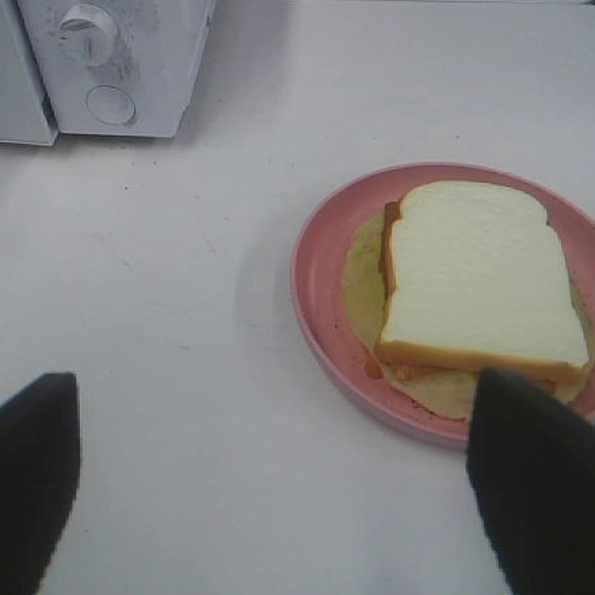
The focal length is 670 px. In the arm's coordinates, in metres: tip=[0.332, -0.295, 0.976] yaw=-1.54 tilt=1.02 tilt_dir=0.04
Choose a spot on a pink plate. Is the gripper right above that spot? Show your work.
Pink plate: pixel (316, 271)
Spot straight below the gripper: below the picture
Gap right in the picture: about 0.028 m
Gap up in the picture: about 0.206 m
Picture right, in the arm's axes = (cos(yaw), sin(yaw)) = (cos(-1.54), sin(-1.54)) = (0.031, -1.000)
Picture up, in the arm's axes = (-sin(yaw), cos(yaw)) = (1.000, 0.031)
Move = gap right * picture right + gap up * picture up = 0.028 * (0.031, -1.000) + 0.206 * (1.000, 0.031) = (0.207, -0.022) m
Goal = tip + move = (0.332, -0.295) + (0.207, -0.022) = (0.539, -0.317) m
Distance to move = sqrt(0.207^2 + (-0.022)^2) = 0.208 m
Lined up (within 0.02 m)? 0.208 >= 0.02, so no
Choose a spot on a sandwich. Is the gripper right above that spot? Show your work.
Sandwich: pixel (479, 277)
Spot straight below the gripper: below the picture
Gap right in the picture: about 0.120 m
Gap up in the picture: about 0.174 m
Picture right, in the arm's axes = (cos(yaw), sin(yaw)) = (cos(-1.54), sin(-1.54)) = (0.031, -1.000)
Picture up, in the arm's axes = (-sin(yaw), cos(yaw)) = (1.000, 0.031)
Move = gap right * picture right + gap up * picture up = 0.120 * (0.031, -1.000) + 0.174 * (1.000, 0.031) = (0.178, -0.115) m
Goal = tip + move = (0.332, -0.295) + (0.178, -0.115) = (0.510, -0.410) m
Distance to move = sqrt(0.178^2 + (-0.115)^2) = 0.212 m
Lined up (within 0.02 m)? 0.212 >= 0.02, so no
